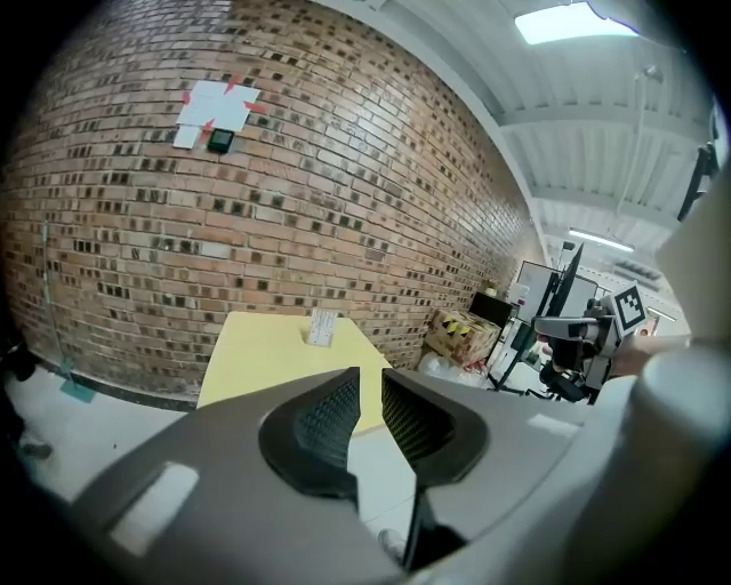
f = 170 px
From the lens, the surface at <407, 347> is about 137cm away.
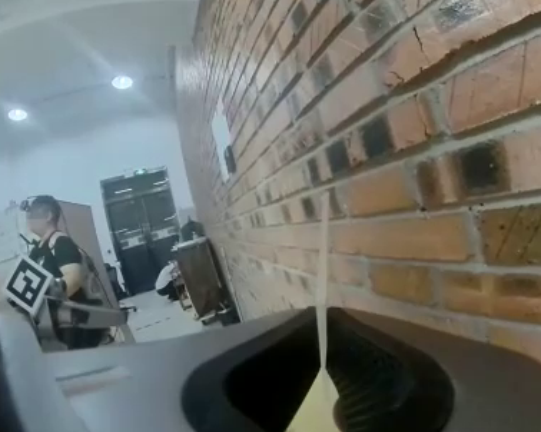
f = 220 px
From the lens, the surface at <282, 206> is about 51cm away.
